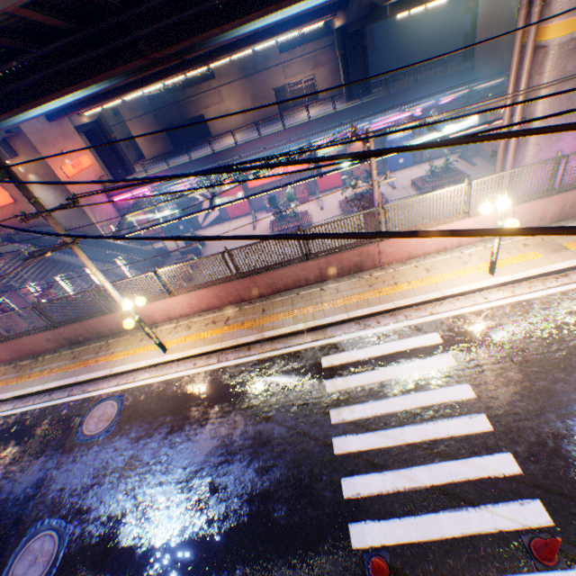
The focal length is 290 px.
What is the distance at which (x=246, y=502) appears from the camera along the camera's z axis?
5.92m

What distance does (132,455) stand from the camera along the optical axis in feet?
24.5

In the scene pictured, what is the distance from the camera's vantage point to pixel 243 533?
554cm

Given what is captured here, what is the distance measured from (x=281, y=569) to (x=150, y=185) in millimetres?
33040

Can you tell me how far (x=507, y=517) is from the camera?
15.4 ft

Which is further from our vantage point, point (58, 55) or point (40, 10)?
point (58, 55)

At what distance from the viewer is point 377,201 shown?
35.0 feet

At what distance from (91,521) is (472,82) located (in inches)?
1297

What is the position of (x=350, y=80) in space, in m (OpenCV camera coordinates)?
(7.22, -23.95, 33.25)

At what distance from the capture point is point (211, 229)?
108ft

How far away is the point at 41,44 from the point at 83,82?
1484mm

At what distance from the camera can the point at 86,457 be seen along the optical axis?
308 inches

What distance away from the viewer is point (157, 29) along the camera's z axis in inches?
394

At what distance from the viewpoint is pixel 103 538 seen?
20.2 feet

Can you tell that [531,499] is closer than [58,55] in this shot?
Yes

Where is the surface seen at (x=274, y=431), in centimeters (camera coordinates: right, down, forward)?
(-31, 343, 689)

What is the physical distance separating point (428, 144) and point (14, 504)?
38.0 feet

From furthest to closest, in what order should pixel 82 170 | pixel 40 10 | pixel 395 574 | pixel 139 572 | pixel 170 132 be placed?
pixel 170 132 > pixel 82 170 > pixel 40 10 > pixel 139 572 > pixel 395 574

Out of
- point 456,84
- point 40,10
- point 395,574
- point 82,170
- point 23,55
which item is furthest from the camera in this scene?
point 82,170

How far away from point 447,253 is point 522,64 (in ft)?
18.6

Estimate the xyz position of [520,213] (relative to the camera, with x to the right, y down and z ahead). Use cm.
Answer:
(723, -231, 895)

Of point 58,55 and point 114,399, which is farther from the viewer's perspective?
point 58,55

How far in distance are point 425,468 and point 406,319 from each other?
152 inches
